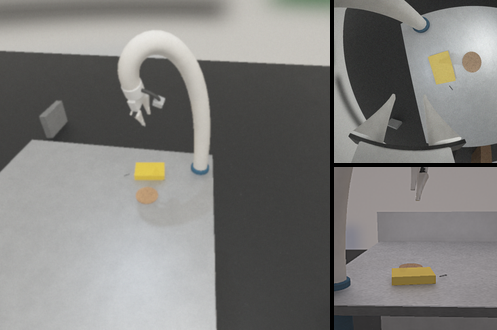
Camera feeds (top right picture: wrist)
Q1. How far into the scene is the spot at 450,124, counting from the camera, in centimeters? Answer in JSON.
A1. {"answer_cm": 44.8}

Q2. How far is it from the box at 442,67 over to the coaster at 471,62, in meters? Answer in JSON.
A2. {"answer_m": 0.147}

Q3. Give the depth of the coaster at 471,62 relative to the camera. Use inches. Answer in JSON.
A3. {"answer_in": 11.5}

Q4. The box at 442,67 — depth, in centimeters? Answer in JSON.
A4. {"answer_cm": 34.3}

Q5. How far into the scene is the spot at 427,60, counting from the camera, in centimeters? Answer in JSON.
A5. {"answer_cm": 39.1}

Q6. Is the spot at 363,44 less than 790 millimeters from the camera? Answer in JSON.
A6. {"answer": false}

